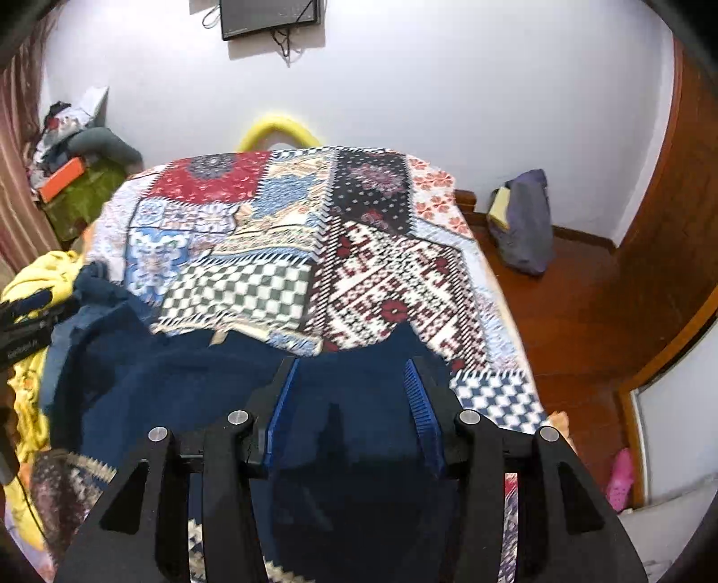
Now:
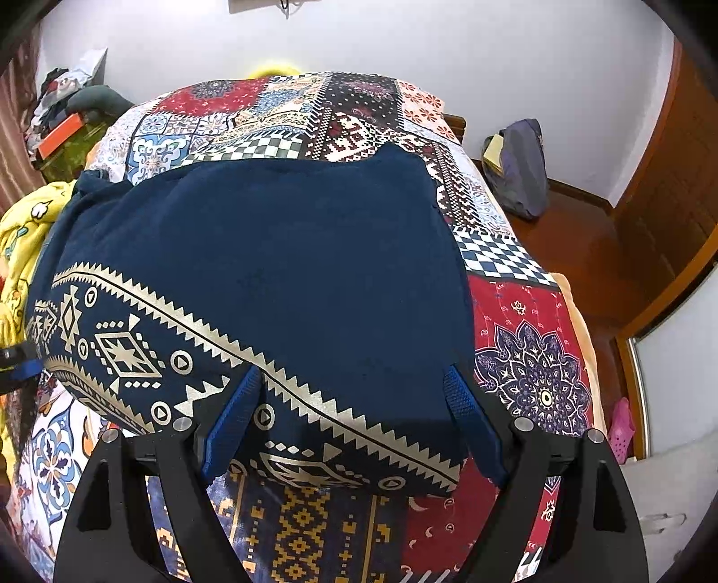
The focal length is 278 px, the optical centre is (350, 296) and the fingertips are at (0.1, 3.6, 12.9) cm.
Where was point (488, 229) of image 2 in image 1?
[497, 366]
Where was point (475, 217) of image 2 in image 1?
[485, 353]
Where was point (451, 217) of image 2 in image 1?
[461, 360]
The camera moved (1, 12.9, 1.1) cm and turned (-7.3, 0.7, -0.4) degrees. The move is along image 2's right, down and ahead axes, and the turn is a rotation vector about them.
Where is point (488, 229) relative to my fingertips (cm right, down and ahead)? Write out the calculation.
Match in image 1: (497, 366)
Lens distortion: too large to triangulate
Depth: about 29.4 cm
Right of the camera: about 16.4 cm
Down from the camera: about -8.0 cm
Offset = (right, down, depth) - fingertips = (16.4, -8.0, 29.4) - (0.1, 3.6, 12.9) = (16.3, -11.6, 16.5) cm
Between the fingers? no
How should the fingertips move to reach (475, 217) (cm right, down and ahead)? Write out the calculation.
Match in image 1: (485, 353)
Lens distortion: too large to triangulate
Depth: about 30.7 cm
Right of the camera: about 15.4 cm
Down from the camera: about -9.7 cm
Offset = (right, down, depth) - fingertips = (15.4, -9.7, 30.7) - (0.1, 3.6, 12.9) = (15.3, -13.3, 17.8) cm
Between the fingers? no
